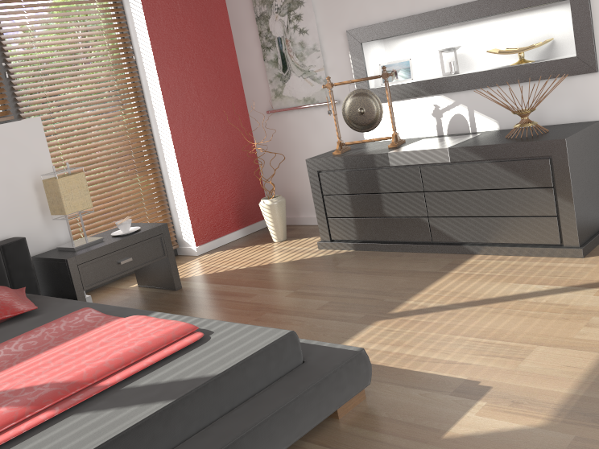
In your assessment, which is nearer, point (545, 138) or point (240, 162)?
point (545, 138)

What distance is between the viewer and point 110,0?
489cm

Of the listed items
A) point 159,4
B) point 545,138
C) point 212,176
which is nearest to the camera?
point 545,138

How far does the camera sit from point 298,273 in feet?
14.1

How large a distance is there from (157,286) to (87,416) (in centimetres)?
244

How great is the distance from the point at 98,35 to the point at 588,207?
132 inches

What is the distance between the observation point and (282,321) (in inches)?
139

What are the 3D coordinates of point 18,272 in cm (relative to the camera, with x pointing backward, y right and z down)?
(-394, -155, 26)

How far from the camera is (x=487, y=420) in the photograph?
2.28 m

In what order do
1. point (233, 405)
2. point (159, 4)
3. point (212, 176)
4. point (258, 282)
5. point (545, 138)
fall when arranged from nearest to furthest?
1. point (233, 405)
2. point (545, 138)
3. point (258, 282)
4. point (159, 4)
5. point (212, 176)

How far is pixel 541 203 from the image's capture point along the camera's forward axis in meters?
3.65

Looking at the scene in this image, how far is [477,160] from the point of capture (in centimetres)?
384

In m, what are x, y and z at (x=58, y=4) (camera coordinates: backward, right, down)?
(-4.59, -1.57, -1.44)

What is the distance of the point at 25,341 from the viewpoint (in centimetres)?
282

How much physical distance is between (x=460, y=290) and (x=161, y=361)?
1624mm

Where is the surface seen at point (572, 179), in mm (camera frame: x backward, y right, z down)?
(-3529, 1345, -221)

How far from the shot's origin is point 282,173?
5.57 m

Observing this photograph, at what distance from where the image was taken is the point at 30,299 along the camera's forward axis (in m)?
3.62

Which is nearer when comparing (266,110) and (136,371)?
(136,371)

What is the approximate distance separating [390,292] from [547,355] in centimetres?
110

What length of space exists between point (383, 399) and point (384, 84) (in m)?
2.76

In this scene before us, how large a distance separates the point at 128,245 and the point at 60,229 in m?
0.49

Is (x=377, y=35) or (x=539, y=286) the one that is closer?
(x=539, y=286)
